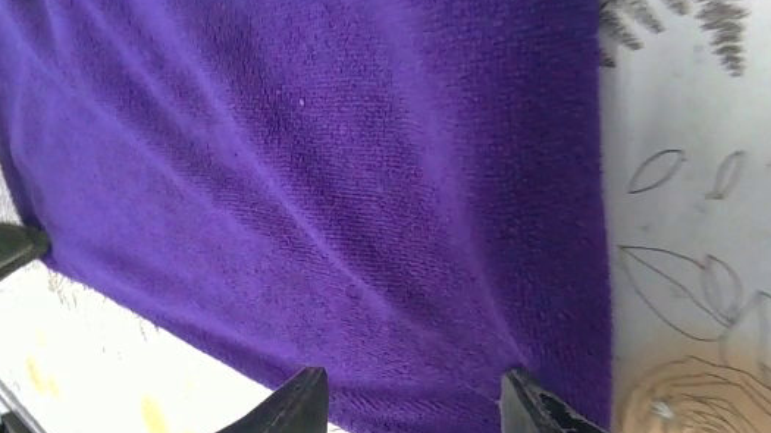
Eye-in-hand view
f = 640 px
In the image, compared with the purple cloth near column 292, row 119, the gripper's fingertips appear lower.
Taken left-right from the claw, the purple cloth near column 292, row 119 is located 34mm left.
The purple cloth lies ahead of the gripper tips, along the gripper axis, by 70mm.
